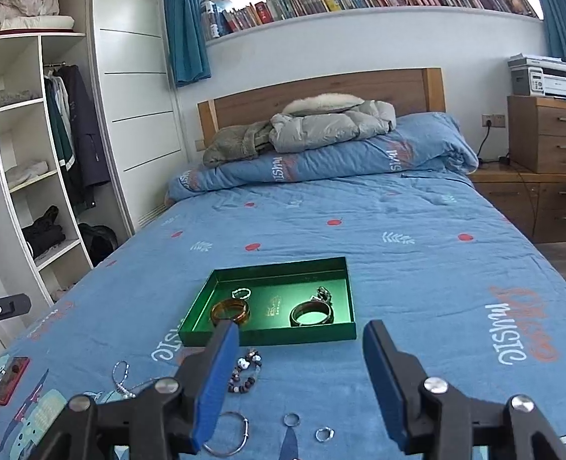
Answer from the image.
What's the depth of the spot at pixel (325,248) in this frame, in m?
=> 0.769
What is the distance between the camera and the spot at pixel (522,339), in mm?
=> 342
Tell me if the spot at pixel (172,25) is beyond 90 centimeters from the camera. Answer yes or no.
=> Yes.
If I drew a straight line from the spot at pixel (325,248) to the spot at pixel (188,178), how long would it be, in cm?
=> 107.2
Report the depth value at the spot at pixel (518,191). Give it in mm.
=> 1283
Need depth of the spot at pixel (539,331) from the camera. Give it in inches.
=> 13.4
